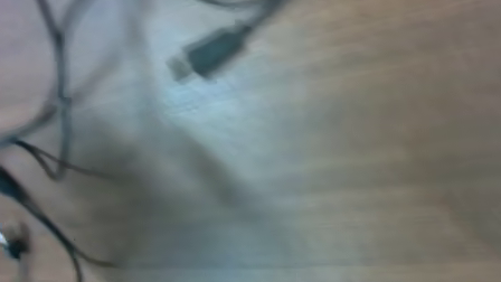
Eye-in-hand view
### How wide do my fingers need to spread to hold the small plug at (206,56), in cm?
2 centimetres

